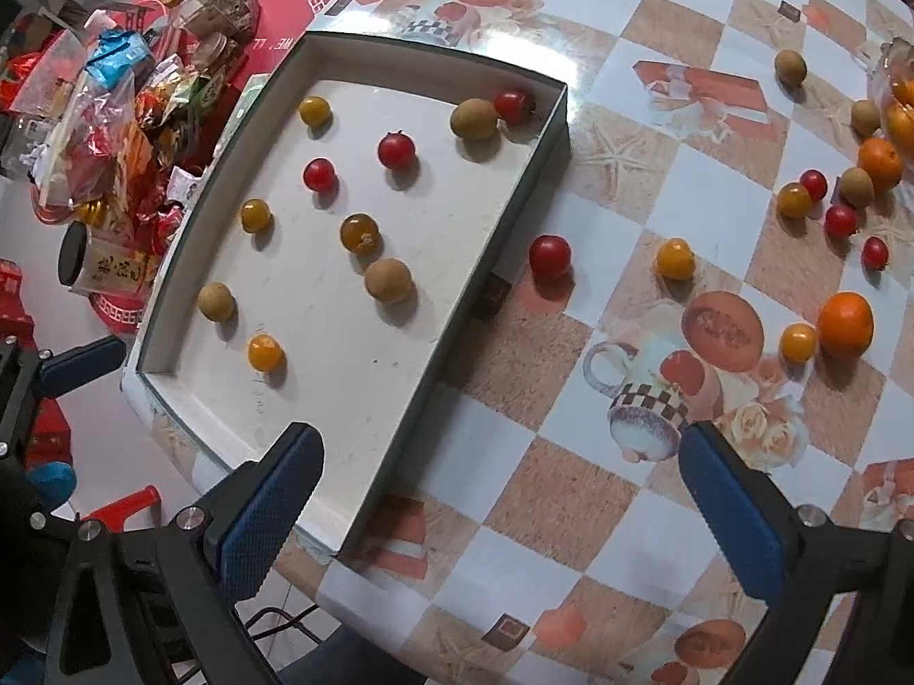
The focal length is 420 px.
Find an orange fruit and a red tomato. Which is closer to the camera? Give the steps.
Orange fruit: pixel (844, 322), depth ~ 17.3 cm
Red tomato: pixel (549, 254), depth ~ 21.3 cm
Compare the depths: 17.3 < 21.3
Closer: orange fruit
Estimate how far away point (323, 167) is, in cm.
23.9
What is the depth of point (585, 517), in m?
0.209
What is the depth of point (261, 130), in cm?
26.2
